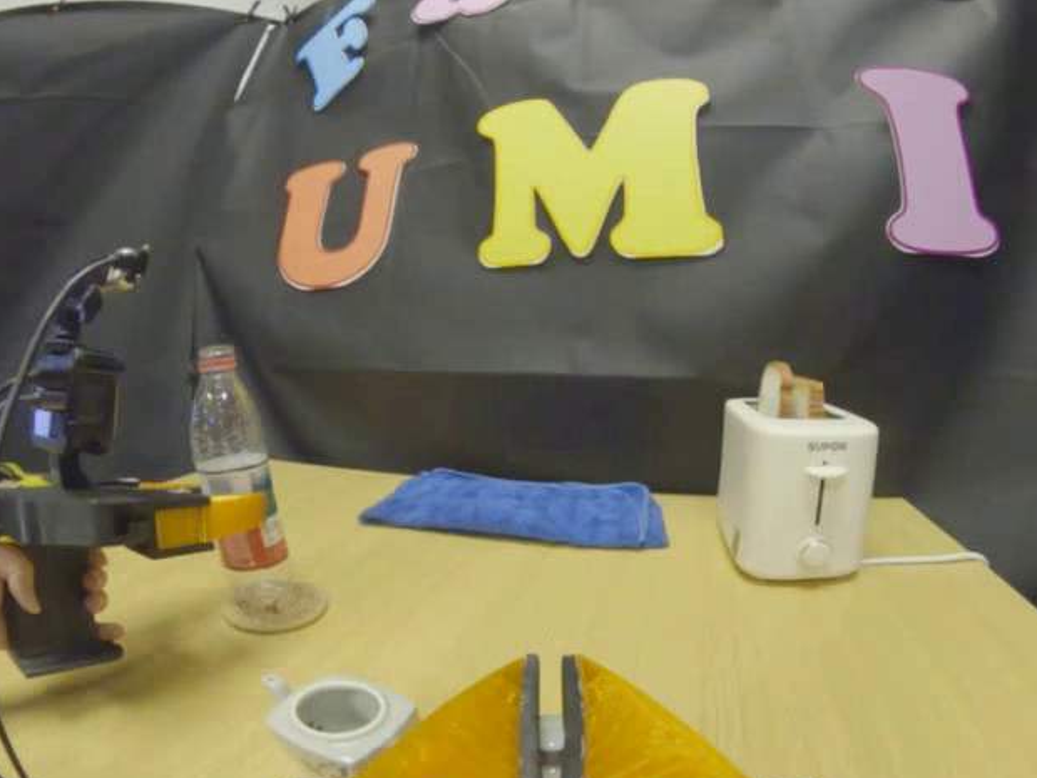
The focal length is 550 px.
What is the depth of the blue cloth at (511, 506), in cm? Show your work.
Actual size ≈ 35.7 cm
Opposite edges: (387, 497), (663, 519)
Apparent size = sqrt((663 - 387)^2 + (519 - 497)^2) = 277 px
Depth = focal length * actual size / apparent size = 550 * 35.7 / 277 = 70.9 cm
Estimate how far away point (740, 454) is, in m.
0.535
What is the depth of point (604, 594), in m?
0.474
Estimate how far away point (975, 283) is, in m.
0.503
